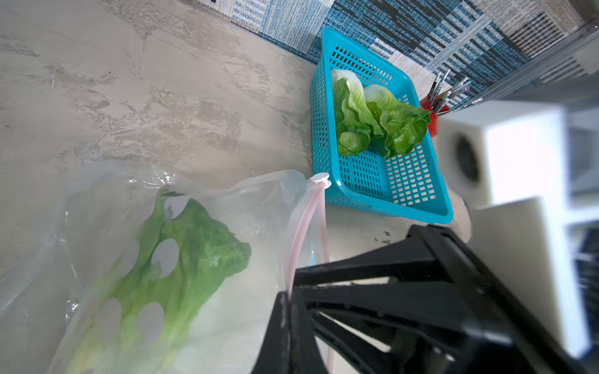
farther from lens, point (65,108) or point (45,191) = point (65,108)
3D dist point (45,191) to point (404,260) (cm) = 34.3
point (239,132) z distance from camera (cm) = 36.2
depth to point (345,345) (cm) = 10.5
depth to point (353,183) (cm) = 43.4
